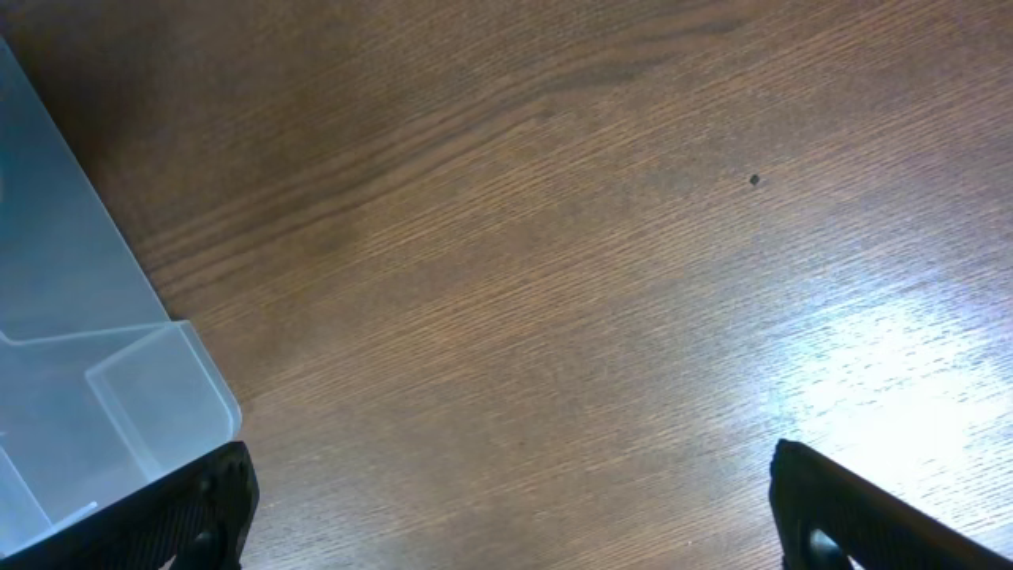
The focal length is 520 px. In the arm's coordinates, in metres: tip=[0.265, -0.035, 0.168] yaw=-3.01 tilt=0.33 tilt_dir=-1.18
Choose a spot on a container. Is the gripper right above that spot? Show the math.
Container: pixel (117, 402)
Going straight down, the gripper lands at: (533, 313)
Offset right in the image ≈ -0.246 m
Offset up in the image ≈ -0.059 m
Image right, in the arm's axes = (cos(yaw), sin(yaw)) = (cos(-3.01), sin(-3.01)) = (-0.991, -0.131)
Image up, in the arm's axes = (-sin(yaw), cos(yaw)) = (0.131, -0.991)
Move = offset right * image right + offset up * image up = -0.246 * (-0.991, -0.131) + (-0.059) * (0.131, -0.991) = (0.236, 0.091) m
Goal = tip + move = (0.265, -0.035) + (0.236, 0.091) = (0.501, 0.056) m
Length of the move = sqrt(0.236^2 + 0.091^2) = 0.253 m
Lined up (within 0.02 m)? 0.253 >= 0.02, so no
